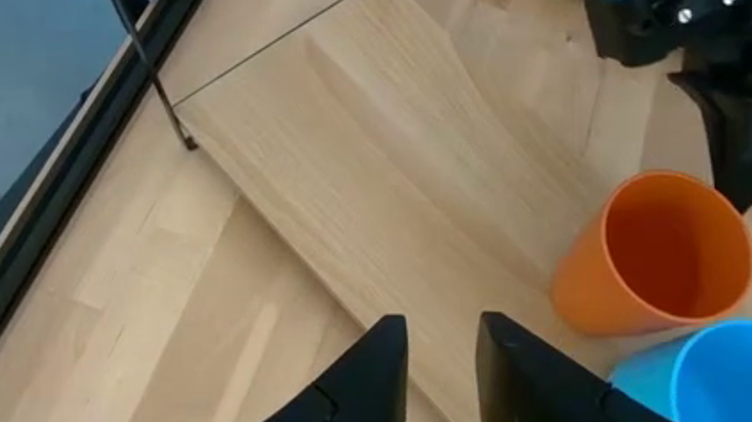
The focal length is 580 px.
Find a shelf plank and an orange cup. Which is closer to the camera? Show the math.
Shelf plank: at (405, 148), depth ≈ 40.2 cm
Orange cup: at (663, 253), depth ≈ 33.1 cm
Comparison: 33.1 < 40.2
Answer: orange cup
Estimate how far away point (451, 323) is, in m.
0.362
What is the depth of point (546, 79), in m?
0.487
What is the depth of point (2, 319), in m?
0.369
